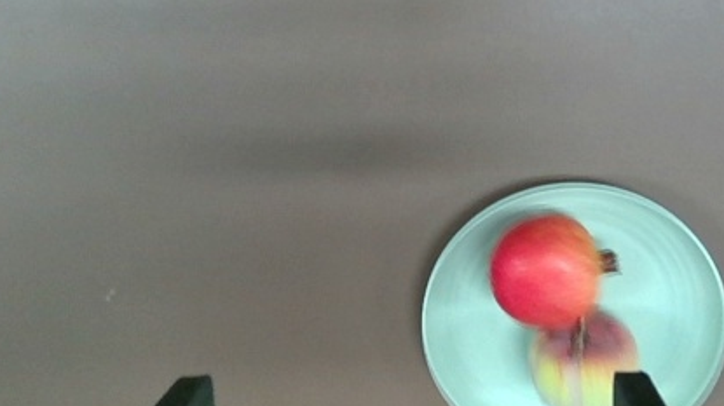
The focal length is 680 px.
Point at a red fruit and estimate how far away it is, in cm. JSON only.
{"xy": [550, 265], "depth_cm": 43.2}
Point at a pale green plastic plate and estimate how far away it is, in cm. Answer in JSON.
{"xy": [667, 293], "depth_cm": 50.4}
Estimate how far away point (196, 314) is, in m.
0.546
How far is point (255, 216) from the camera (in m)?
0.522
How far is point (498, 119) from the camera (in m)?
0.490
